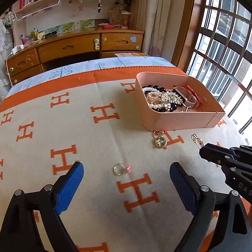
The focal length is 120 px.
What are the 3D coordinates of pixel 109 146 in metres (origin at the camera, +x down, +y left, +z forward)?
(0.031, 0.026, 0.179)

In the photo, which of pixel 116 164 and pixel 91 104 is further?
pixel 91 104

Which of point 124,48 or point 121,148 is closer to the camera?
point 121,148

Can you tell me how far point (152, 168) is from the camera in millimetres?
161

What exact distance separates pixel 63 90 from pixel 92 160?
20.4cm

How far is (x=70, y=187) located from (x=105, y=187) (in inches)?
2.79

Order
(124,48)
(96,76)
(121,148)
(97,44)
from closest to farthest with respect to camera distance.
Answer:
1. (121,148)
2. (96,76)
3. (97,44)
4. (124,48)

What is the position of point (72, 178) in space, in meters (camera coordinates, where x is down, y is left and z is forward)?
(0.042, 0.045, 0.084)

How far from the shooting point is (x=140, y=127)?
207 mm

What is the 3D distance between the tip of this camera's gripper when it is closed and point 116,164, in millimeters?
37

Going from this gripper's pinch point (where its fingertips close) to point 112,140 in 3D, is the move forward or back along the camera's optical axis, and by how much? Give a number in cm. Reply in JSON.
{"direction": "forward", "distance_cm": 5.7}

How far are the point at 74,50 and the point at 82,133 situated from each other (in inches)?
33.43

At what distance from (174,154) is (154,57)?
0.452 metres

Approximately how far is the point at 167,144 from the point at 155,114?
5.6 centimetres

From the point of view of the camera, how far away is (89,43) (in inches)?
27.75

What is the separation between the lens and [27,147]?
0.160 m

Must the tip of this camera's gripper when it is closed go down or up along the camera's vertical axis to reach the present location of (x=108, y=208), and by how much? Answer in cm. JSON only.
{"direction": "down", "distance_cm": 6.3}

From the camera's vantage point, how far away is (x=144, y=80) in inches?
10.05

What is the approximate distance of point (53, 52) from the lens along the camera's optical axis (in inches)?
25.90

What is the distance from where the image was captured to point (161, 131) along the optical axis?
7.98 inches

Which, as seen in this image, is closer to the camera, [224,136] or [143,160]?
[143,160]

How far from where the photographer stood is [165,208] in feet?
0.409

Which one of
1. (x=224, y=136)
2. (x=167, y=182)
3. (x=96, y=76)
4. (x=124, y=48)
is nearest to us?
(x=167, y=182)

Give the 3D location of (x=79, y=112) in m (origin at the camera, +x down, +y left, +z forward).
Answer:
(-0.027, 0.090, 0.218)

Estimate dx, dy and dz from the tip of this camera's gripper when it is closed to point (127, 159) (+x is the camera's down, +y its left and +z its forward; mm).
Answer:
(7, -3, 39)

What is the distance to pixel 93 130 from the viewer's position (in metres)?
0.194

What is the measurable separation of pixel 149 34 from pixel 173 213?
106.2 centimetres
